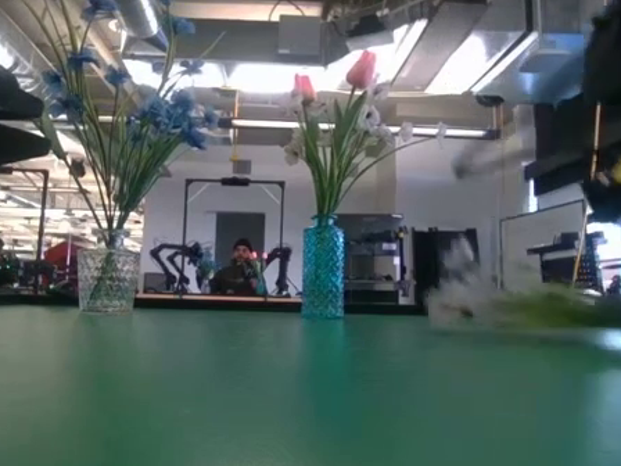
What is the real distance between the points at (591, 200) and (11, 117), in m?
0.416
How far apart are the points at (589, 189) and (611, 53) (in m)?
0.096
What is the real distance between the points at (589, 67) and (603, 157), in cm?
6.6
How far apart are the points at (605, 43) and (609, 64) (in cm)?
1.7
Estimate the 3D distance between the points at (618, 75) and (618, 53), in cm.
1.6
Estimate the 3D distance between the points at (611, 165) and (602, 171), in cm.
0.7
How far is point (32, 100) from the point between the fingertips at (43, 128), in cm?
2.5
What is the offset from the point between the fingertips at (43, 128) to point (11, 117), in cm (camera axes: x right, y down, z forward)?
-0.6, 0.0, -2.6
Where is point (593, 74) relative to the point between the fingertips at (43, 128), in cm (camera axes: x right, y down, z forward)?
37.7, -4.4, 2.2
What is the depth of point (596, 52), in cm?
31.9
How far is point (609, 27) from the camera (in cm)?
31.5
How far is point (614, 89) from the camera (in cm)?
30.8
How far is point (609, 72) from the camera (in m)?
0.308
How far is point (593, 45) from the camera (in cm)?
32.4
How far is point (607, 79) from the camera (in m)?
0.308
